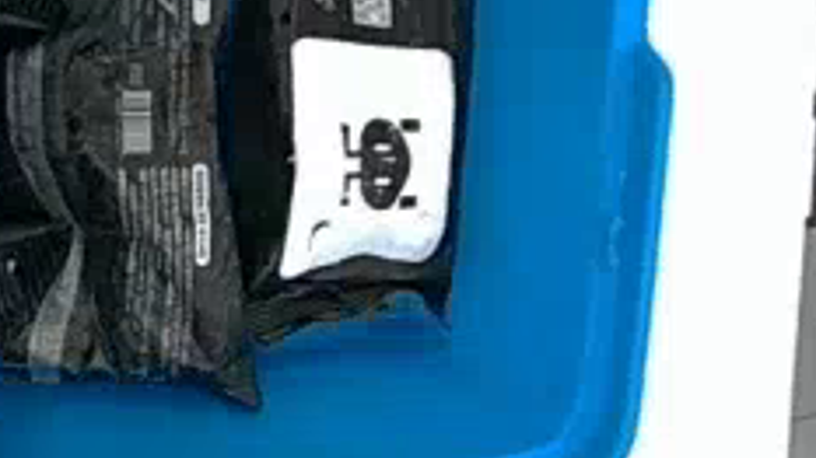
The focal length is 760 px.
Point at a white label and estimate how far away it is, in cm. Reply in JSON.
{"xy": [372, 92], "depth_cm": 20.4}
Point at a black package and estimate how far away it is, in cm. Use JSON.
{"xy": [351, 47], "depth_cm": 20.1}
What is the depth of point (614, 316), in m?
0.203
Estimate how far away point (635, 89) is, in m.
0.203
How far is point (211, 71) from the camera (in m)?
0.184
